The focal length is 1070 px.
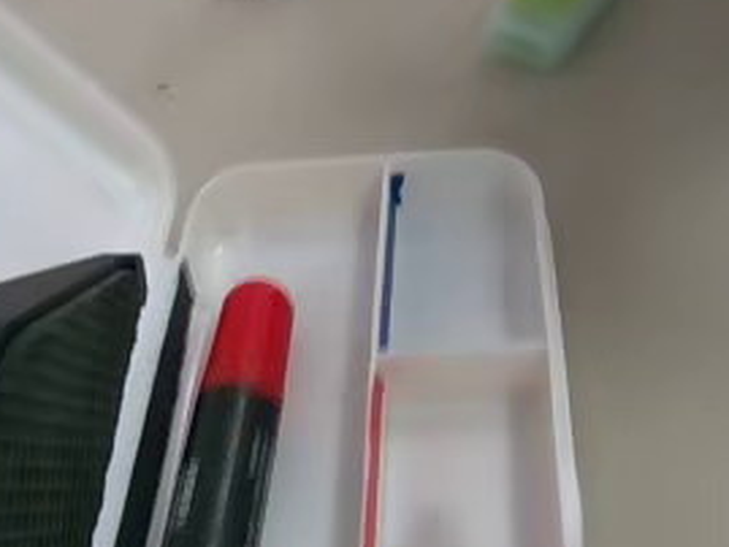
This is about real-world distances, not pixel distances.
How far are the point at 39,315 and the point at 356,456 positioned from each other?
152mm

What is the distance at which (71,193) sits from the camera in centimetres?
22.9

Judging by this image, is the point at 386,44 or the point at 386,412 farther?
the point at 386,44

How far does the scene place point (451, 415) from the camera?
0.23 metres

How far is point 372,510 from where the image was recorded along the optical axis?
0.22m

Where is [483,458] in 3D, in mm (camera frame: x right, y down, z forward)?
(25, 38, 222)

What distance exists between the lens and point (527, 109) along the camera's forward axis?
293 mm

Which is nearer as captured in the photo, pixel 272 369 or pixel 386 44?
pixel 272 369

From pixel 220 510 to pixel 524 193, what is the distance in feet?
0.36

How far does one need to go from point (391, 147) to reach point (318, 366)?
0.08 meters

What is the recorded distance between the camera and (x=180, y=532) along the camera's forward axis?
20.5 centimetres

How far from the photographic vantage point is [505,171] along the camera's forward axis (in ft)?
0.89

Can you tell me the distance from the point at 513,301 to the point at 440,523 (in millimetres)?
58

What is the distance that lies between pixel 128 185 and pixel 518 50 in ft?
0.41

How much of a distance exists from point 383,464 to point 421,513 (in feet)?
0.05

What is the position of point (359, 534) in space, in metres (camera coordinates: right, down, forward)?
(-0.001, 0.051, 0.214)

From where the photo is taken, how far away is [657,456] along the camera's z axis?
0.712ft

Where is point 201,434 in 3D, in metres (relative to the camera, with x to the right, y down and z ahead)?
(-0.032, 0.032, 0.219)

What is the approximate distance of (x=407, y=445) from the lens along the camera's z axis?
227 millimetres

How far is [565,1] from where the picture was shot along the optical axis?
30.8cm
